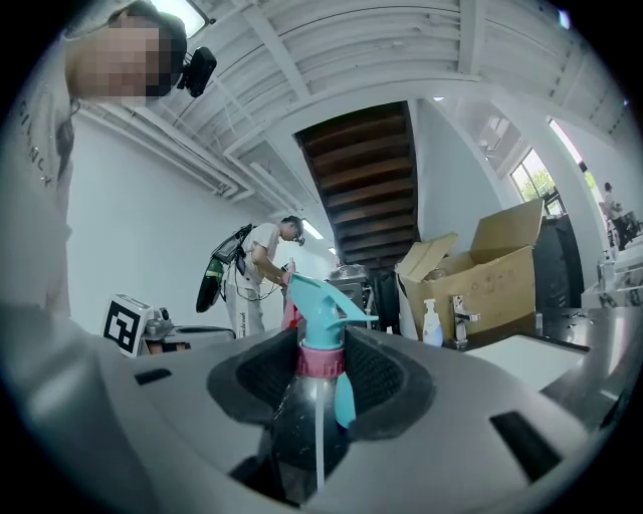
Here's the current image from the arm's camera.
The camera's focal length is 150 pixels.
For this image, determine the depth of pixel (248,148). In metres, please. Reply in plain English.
That's 1.39 m.
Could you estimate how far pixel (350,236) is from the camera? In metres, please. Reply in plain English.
Roughly 2.29 m.
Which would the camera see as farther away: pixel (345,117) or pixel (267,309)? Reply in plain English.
Pixel (267,309), by depth.
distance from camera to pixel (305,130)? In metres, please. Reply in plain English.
About 1.45 m from the camera.
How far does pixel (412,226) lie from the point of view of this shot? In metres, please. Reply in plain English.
About 2.03 m.
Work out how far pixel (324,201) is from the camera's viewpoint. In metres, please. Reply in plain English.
1.97 m from the camera.
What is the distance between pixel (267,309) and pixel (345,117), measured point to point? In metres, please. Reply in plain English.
Estimated: 2.95 m.
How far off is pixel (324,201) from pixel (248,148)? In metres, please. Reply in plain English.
I get 1.13 m.
